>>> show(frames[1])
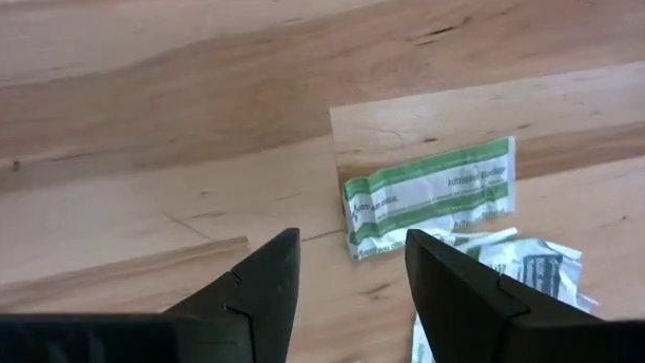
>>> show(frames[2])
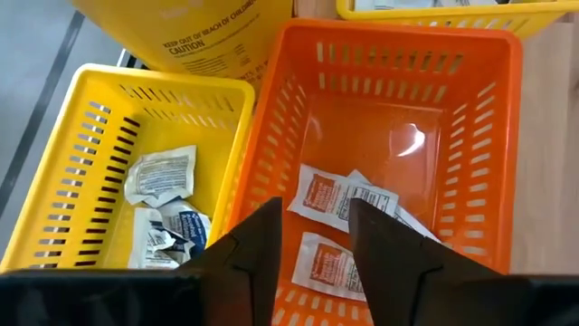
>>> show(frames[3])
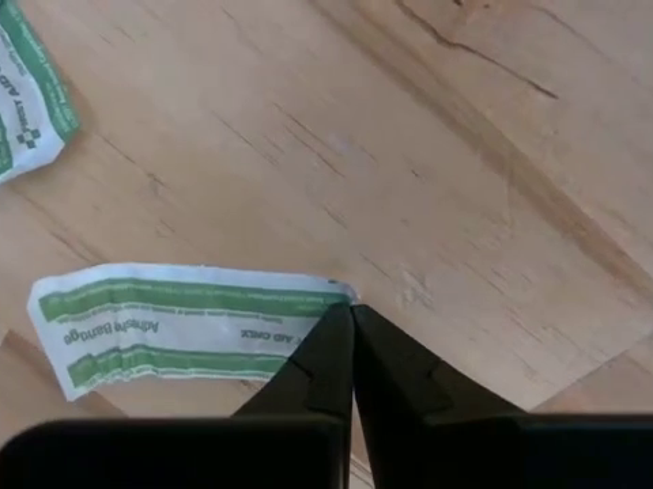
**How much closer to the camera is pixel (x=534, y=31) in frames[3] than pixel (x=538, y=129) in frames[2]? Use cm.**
9.1 cm.

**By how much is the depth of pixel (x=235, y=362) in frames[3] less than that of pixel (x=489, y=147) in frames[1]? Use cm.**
3.4 cm.

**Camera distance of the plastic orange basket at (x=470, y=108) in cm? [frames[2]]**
~15.2 cm.

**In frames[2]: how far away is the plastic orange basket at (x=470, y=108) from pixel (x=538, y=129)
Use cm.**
~5.7 cm.

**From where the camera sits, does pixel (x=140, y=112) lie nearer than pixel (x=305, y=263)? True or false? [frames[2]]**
False.

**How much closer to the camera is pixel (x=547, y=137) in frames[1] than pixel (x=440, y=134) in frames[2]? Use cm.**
2.5 cm.

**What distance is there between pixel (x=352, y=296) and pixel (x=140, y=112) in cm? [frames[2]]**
~18.5 cm.

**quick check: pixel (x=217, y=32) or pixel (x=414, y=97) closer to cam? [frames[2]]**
Pixel (x=217, y=32).

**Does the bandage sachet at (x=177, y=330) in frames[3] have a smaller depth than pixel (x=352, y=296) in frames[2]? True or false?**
True.

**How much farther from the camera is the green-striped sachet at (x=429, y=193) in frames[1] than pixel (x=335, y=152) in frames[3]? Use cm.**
5.4 cm.

